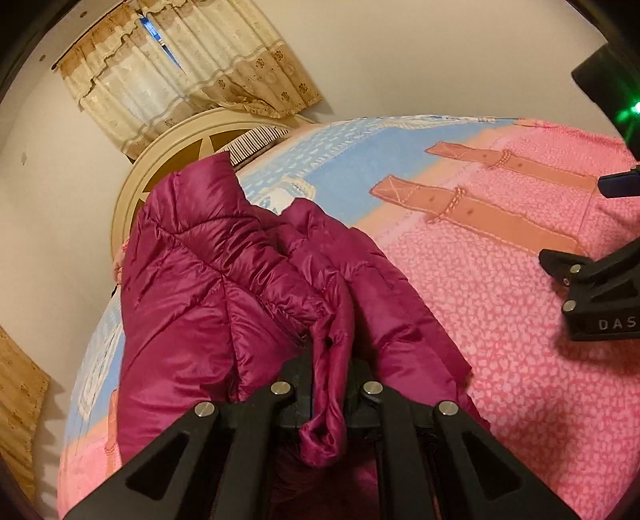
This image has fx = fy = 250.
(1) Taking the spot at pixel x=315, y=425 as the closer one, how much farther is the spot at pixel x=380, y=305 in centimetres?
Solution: approx. 5.2 centimetres
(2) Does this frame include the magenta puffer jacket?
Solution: yes
